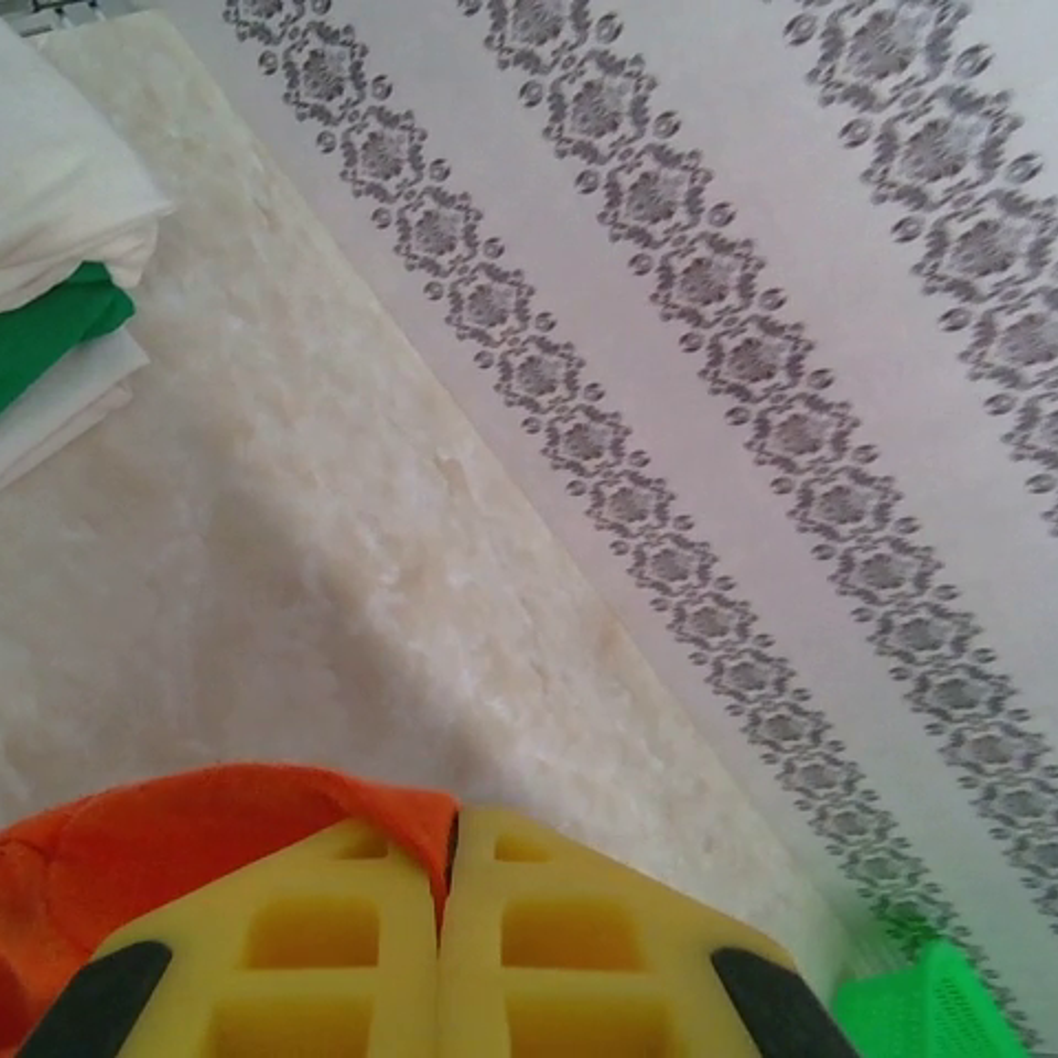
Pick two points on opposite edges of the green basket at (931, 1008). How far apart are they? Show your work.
Physical size ≈ 13.4 cm
Edges: (836, 999), (992, 999)
Apparent size = 992 - 836 = 156 px
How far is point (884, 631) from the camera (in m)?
0.618
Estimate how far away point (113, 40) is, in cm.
52.7
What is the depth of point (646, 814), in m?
0.656
